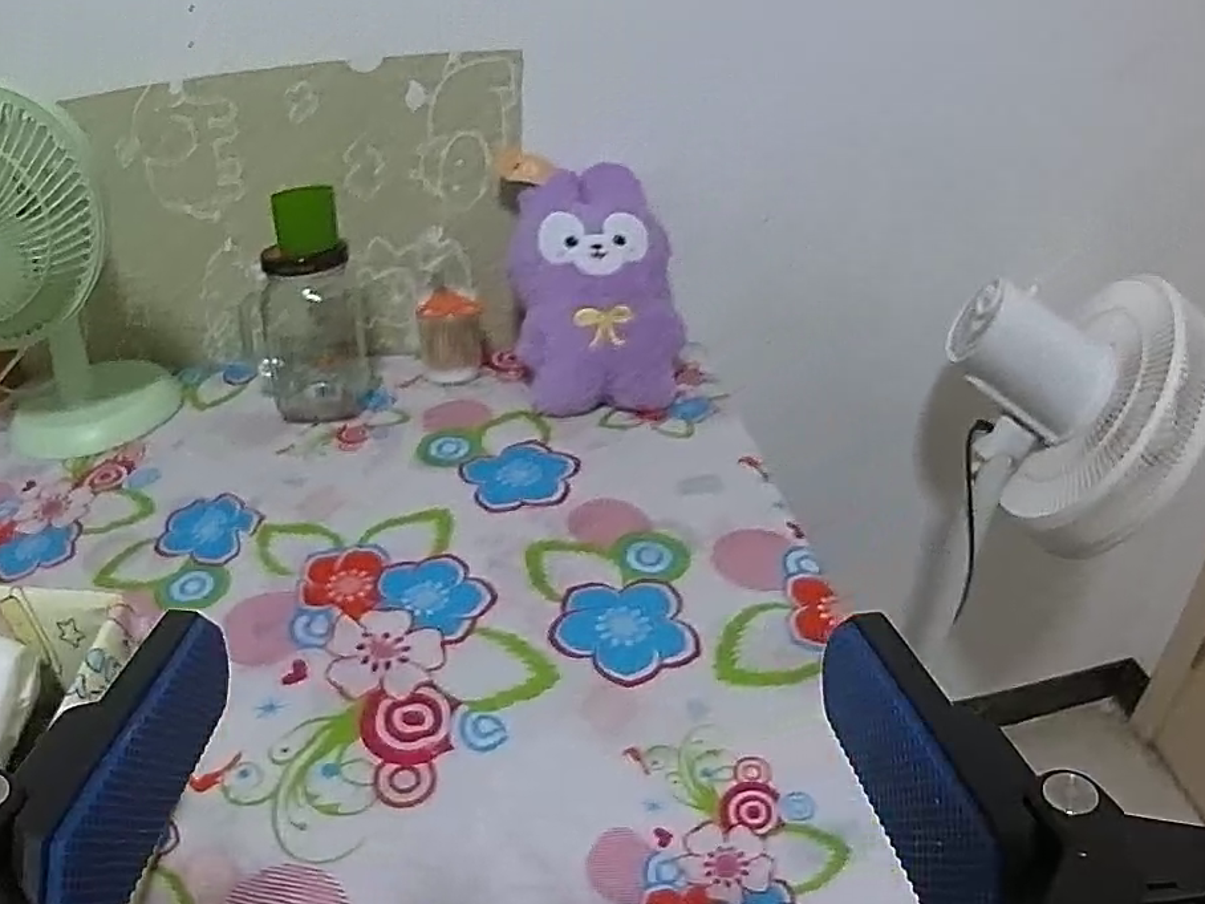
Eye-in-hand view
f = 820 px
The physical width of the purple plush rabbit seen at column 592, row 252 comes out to 12.3 centimetres.
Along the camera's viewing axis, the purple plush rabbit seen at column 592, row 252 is 65.1 centimetres out.
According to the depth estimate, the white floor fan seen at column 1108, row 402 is 59.8 centimetres from the camera.
